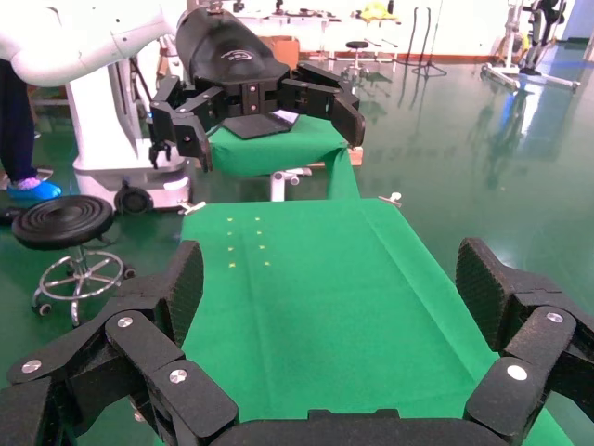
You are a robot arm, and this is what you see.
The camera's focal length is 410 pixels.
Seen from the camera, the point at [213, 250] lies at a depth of 34.8 inches.
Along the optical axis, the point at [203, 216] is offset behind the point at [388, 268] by 5.6 inches.
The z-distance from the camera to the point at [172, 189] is 75.5 inches.
